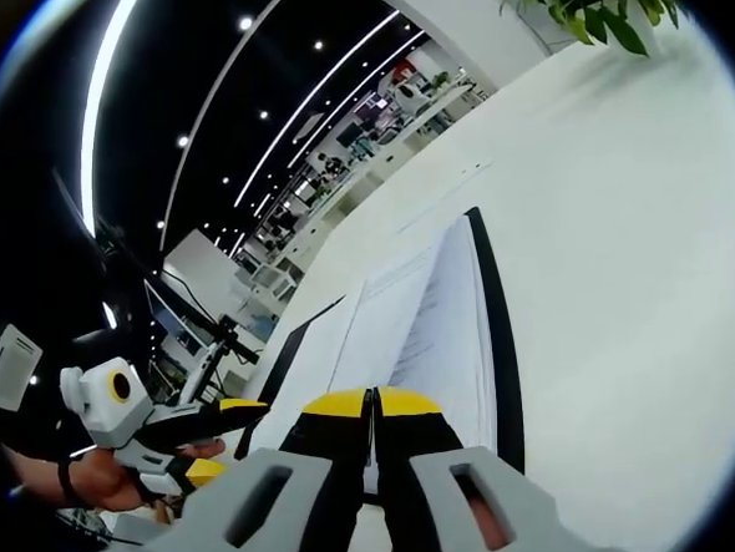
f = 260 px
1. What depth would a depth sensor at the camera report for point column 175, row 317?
About 20.1 inches
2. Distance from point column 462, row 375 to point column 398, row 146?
About 91.0 inches
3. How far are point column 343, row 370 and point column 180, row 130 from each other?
About 144.0 inches
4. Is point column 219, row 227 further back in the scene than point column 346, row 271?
Yes
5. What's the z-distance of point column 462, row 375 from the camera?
About 6.1 inches
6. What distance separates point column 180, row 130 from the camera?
About 91.1 inches
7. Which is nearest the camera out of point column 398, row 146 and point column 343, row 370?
Point column 343, row 370
